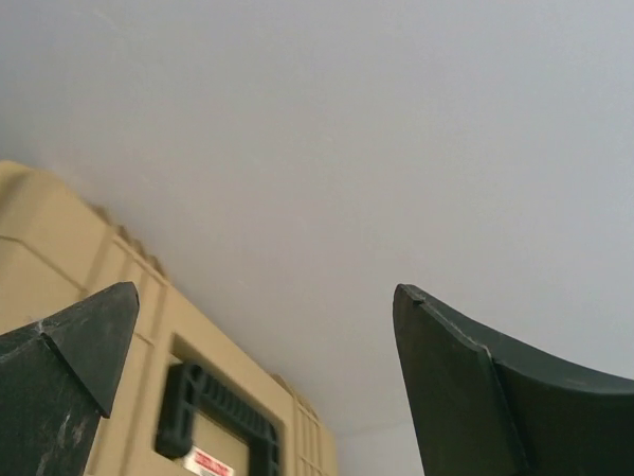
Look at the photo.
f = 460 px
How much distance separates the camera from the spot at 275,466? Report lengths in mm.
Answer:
372 mm.
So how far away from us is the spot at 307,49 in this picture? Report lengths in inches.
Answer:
9.7 in.
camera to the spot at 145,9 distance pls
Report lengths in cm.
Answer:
21.8 cm.
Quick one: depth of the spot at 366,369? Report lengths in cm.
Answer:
46.8 cm.
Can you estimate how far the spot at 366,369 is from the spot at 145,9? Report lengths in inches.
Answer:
14.7 in.
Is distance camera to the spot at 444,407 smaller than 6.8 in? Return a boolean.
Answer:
True
